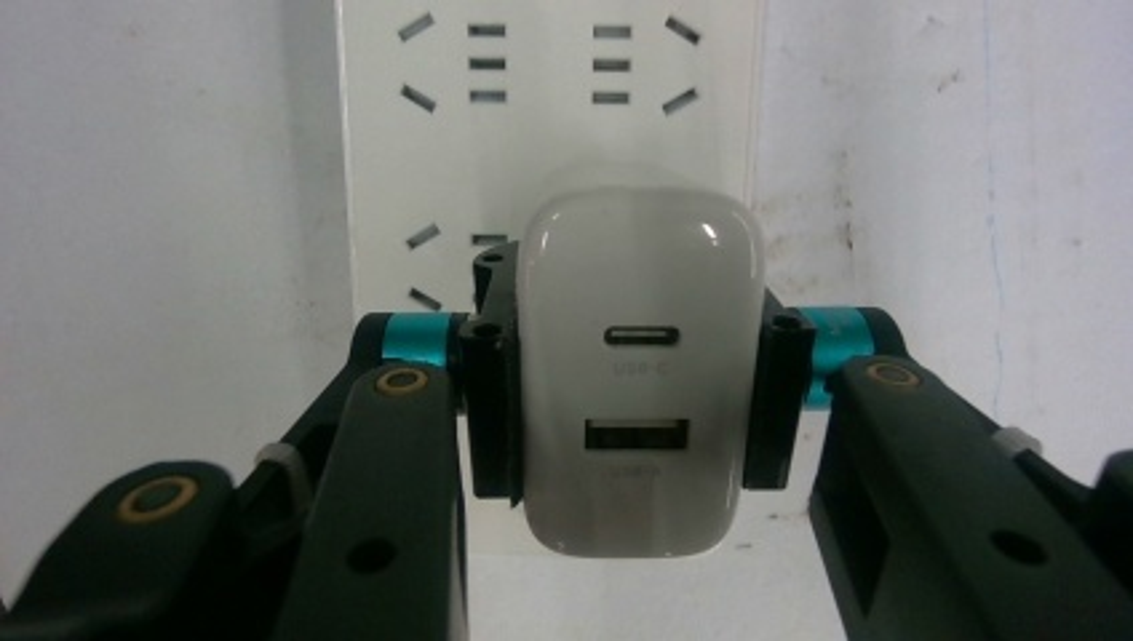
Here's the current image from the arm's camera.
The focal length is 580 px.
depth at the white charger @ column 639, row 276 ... 8 centimeters
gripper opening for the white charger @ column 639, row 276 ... 3 centimeters
